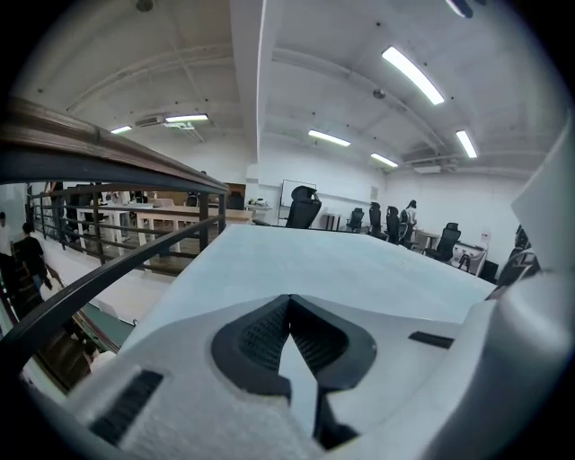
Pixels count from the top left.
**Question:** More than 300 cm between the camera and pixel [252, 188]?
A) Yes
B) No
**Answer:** A

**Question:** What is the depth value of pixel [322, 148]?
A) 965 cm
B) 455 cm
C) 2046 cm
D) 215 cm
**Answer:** B

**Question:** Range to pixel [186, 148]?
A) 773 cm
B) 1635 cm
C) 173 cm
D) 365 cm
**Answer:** D

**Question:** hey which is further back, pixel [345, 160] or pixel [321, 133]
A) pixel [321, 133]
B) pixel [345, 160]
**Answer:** B

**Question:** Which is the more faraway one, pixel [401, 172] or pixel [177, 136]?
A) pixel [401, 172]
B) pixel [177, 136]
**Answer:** A

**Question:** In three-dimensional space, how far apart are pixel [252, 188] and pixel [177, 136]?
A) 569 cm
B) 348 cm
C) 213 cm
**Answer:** B

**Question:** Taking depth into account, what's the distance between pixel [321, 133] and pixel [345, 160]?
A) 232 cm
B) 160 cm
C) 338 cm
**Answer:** A

